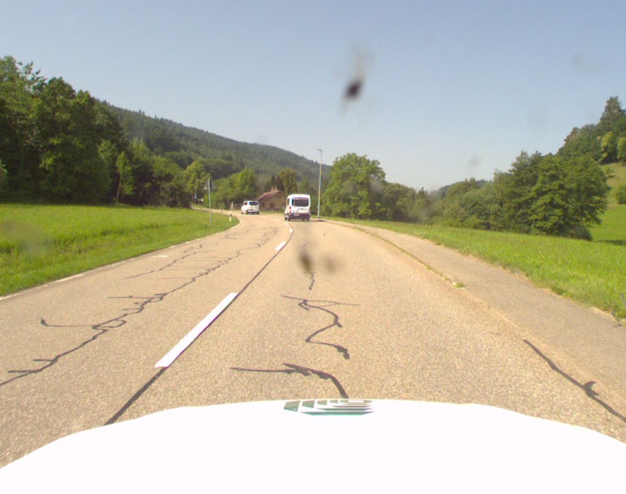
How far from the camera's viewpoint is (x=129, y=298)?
29.1ft

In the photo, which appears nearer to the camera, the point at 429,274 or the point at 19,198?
the point at 429,274

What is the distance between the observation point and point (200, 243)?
19.8 metres

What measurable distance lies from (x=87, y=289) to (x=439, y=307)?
20.0 feet

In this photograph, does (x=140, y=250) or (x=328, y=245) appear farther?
(x=328, y=245)

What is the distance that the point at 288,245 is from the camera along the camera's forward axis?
19.5m

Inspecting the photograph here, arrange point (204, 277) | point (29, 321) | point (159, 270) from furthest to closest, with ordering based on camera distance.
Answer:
point (159, 270), point (204, 277), point (29, 321)

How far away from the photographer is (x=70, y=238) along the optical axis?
15816 mm

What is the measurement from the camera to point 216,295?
8.87 m

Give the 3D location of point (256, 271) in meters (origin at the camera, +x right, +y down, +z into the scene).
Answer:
(-1.22, 0.48, 11.79)

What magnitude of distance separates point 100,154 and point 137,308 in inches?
2692

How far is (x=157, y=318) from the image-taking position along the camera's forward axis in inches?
281

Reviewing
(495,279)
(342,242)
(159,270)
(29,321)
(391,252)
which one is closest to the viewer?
(29,321)

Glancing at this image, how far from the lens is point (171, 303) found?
8262 mm

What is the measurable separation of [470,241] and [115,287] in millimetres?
10821

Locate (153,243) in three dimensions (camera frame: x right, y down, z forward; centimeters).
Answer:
(-544, -16, 1862)

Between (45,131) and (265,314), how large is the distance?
63.4 metres

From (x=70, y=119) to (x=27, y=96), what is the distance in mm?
4908

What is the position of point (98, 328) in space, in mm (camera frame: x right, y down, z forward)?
(-2550, 939, 6609)

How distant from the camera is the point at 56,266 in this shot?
12224mm

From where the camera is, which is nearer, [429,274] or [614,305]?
[614,305]

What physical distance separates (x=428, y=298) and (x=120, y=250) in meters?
10.3

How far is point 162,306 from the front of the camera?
26.0 feet
